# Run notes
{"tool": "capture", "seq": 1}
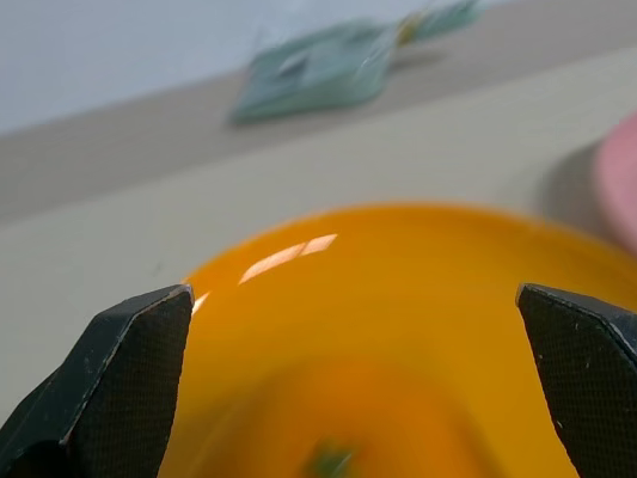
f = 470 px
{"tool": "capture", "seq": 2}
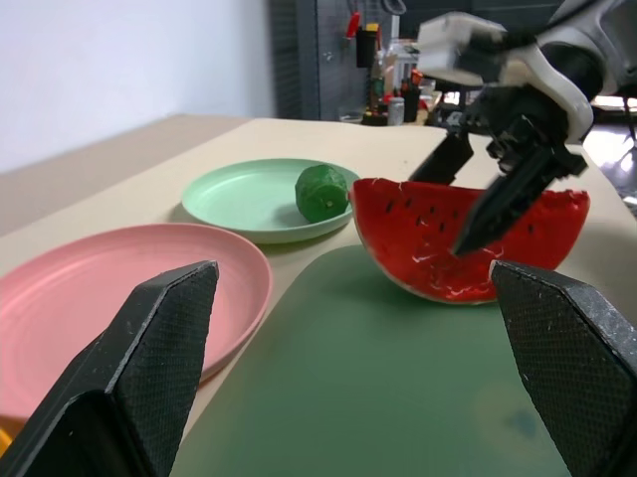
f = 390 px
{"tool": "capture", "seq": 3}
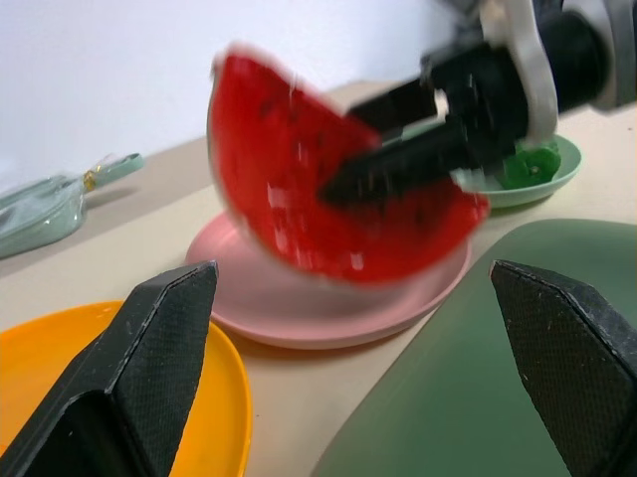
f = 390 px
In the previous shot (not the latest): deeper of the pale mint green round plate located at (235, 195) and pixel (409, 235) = The pale mint green round plate located at (235, 195).
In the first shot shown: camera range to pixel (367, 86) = 39.3 cm.
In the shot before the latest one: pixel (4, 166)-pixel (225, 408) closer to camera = Pixel (225, 408).
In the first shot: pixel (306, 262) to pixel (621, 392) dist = 15.7 cm.
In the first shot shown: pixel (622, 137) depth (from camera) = 24.5 cm.
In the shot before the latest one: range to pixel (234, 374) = 22.9 cm.
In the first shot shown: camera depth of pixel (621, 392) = 6.7 cm.
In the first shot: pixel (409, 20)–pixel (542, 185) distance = 20.5 cm.
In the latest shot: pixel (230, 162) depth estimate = 18.8 cm.
